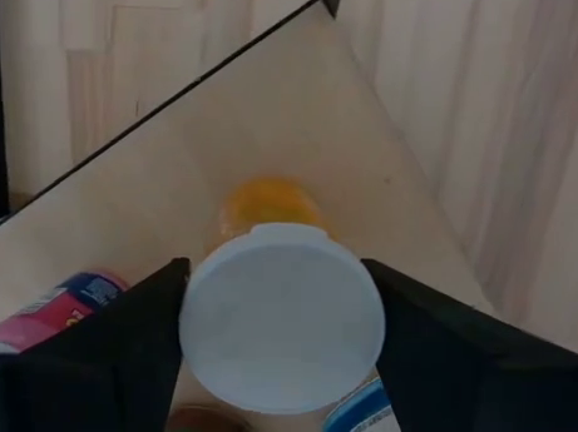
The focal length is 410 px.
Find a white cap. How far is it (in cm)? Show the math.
Position in the image: (281, 319)
Edges: (202, 386), (358, 259)
Span in the image = sqrt((358 - 202)^2 + (386 - 259)^2) = 201 px
True span ≈ 4.4 cm
Distance = focal length * true span / span in the image = 410 * 4.4 / 201 = 9.0 cm
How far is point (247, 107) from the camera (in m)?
0.148
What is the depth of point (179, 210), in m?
0.162
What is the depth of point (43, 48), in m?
0.203
